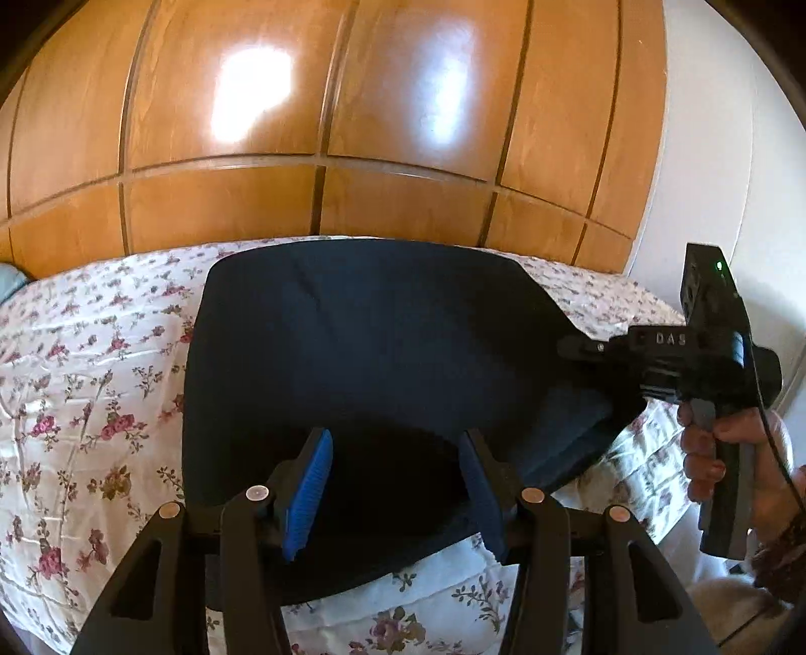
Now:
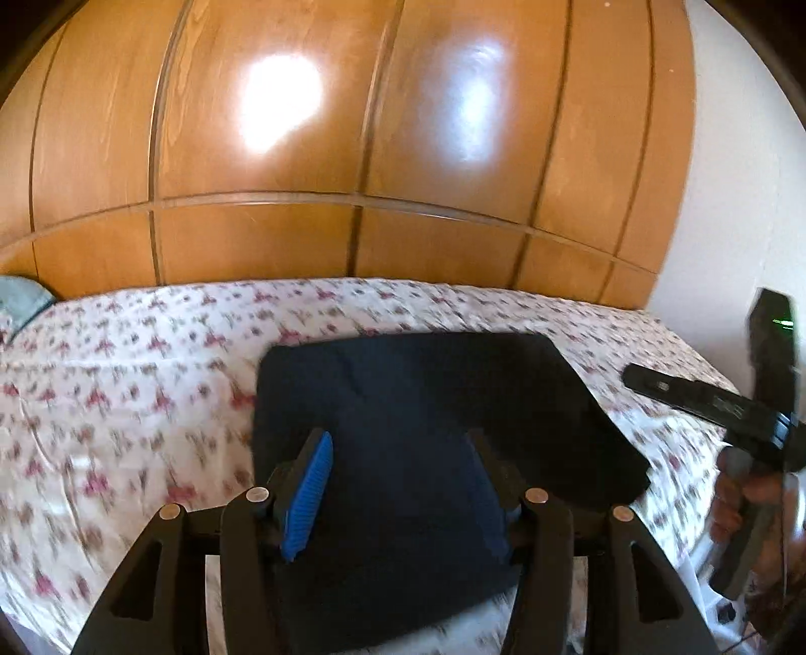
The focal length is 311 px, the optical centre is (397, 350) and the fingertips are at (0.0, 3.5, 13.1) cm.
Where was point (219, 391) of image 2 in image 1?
[172, 330]
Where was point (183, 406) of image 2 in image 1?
[135, 346]
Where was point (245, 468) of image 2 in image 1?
[182, 392]
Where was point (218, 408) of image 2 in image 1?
[169, 345]
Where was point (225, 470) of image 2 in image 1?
[166, 398]
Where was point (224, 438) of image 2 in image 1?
[170, 369]
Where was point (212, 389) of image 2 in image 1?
[165, 329]
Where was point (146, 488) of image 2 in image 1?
[87, 421]
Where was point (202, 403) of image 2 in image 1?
[154, 341]
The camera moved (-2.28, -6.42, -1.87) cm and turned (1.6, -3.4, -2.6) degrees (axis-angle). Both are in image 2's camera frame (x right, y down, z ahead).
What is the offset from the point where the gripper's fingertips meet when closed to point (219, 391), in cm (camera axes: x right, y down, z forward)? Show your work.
Match in image 1: (172, 330)
Lens distortion: too large to triangulate
Depth ≈ 28.2 cm
Right of the camera ≈ -18.3 cm
Down from the camera ≈ 4.2 cm
From the fingertips = (right, down, depth) − fingertips = (-18.3, 4.2, 28.2) − (0.0, 3.5, 13.1) = (-18.3, 0.7, 15.1) cm
Between the fingers? no
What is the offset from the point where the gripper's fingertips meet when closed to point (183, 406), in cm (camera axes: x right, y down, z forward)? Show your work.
Match in image 1: (135, 346)
Lens distortion: too large to triangulate
Depth ≈ 25.3 cm
Right of the camera ≈ -21.3 cm
Down from the camera ≈ 5.6 cm
From the fingertips = (right, down, depth) − fingertips = (-21.3, 5.6, 25.3) − (0.0, 3.5, 13.1) = (-21.3, 2.1, 12.2) cm
Between the fingers? no
